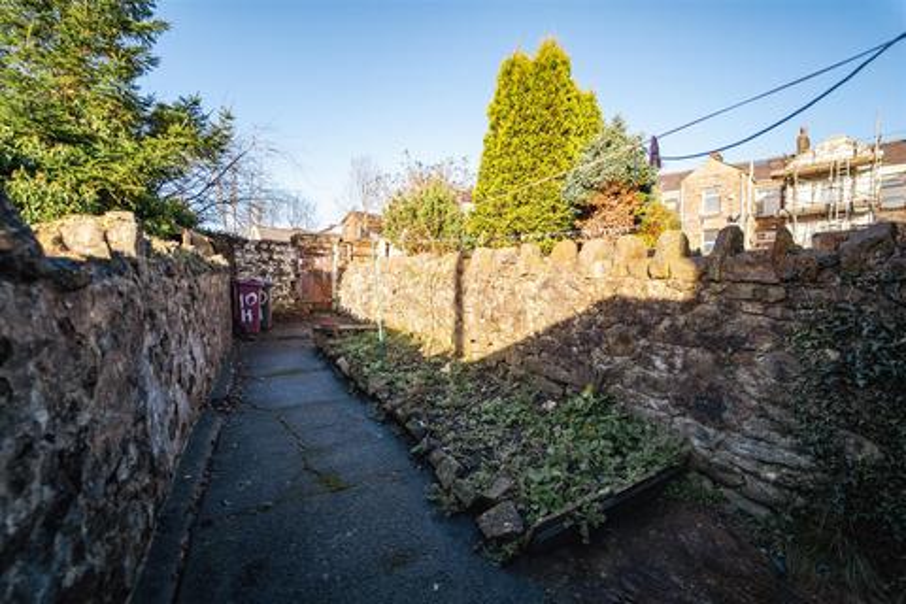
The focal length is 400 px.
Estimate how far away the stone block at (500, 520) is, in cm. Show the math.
Opposite edges: (480, 532), (520, 512)
Physical span ≈ 27.6 cm
Apparent span = √((520 - 480)² + (532 - 512)²) = 45 px
Distance from the camera = focal length × physical span / apparent span = 400 × 27.6 / 45 = 245.3 cm
